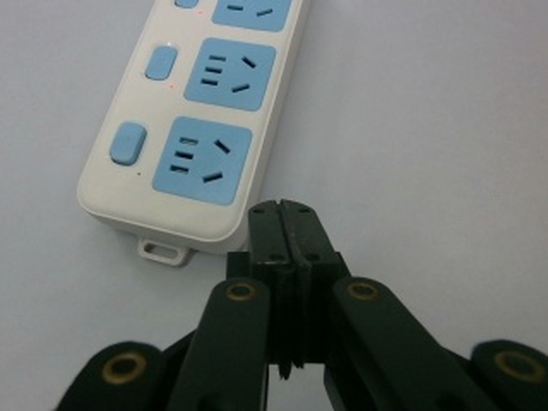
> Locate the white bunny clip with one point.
I can't answer that: there isn't a white bunny clip in the photo.
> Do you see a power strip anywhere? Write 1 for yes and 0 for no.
1
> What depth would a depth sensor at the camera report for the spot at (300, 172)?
The depth is 17.8 centimeters.
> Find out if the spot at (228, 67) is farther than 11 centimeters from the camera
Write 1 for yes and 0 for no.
1
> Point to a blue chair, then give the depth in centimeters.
This image doesn't seem to have a blue chair in it.
